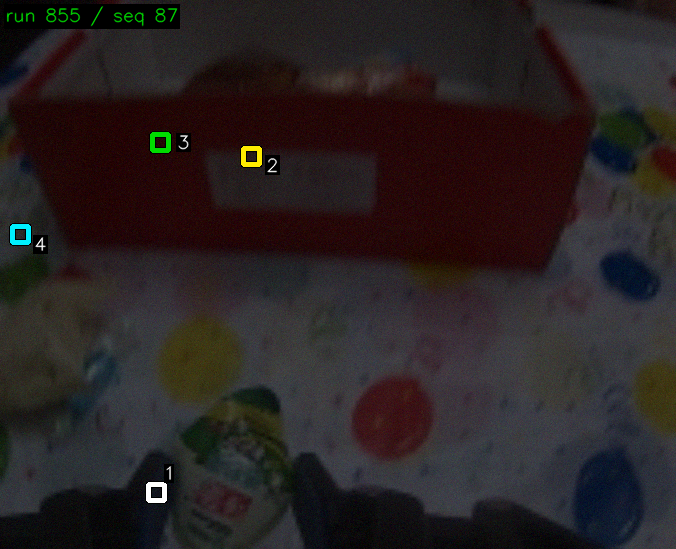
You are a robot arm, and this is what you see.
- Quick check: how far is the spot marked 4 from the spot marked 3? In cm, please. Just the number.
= 14.8
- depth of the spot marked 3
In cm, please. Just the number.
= 26.1
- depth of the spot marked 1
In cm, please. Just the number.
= 10.8
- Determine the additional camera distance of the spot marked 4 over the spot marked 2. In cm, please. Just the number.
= 7.1
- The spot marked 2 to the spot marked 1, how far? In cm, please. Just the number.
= 18.7
